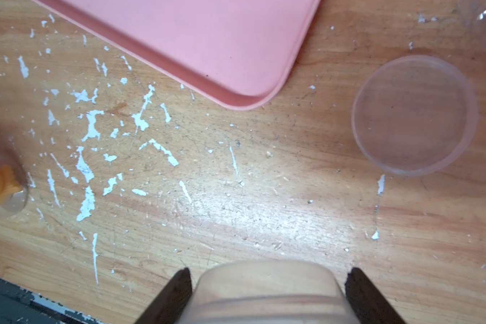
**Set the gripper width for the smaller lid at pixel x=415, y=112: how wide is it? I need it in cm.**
~6.9 centimetres

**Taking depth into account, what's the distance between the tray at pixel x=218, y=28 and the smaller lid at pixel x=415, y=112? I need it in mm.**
~140 millimetres

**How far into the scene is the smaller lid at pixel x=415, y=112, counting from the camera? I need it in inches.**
~5.7 inches

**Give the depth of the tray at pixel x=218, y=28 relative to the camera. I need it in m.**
~0.173 metres

